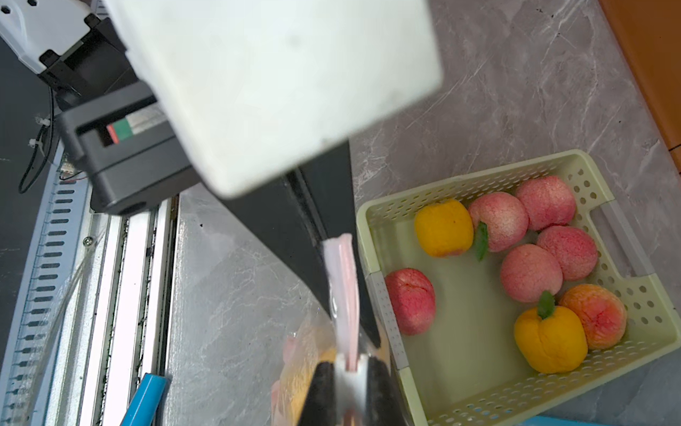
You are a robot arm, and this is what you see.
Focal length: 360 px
**What's the distance to the spare peaches located at (531, 271) from the camera position?**
The spare peaches located at (531, 271) are at a depth of 38.6 centimeters.

**If I drew a straight line from the pink zipper strip located at (344, 270) to the spare peaches located at (531, 271), how long would it be?**
Measured in 3D, the distance from the pink zipper strip located at (344, 270) to the spare peaches located at (531, 271) is 34.6 centimeters.

**Distance of point (420, 167) relative to point (44, 279)?**
Measured point to point, point (44, 279) and point (420, 167) are 43.9 centimeters apart.

**Guess how far the pink zipper strip located at (344, 270) is from the lens.**
The pink zipper strip located at (344, 270) sits 10.9 centimeters from the camera.

**Depth of point (420, 167) from the viewer?**
Measured from the camera, point (420, 167) is 47.6 centimeters away.

**Please compute the straight-line distance between point (663, 205) and point (196, 276).**
A straight line from point (663, 205) to point (196, 276) would be 63.3 centimeters long.

**I'm trying to tell which is farther from the camera, point (663, 205) or point (44, 279).**
Comparing how far point (663, 205) and point (44, 279) are from the camera, the farther is point (663, 205).

**Tell me the distance from the camera to point (472, 402).**
From the viewpoint of this photo, point (472, 402) is 37.9 centimeters away.

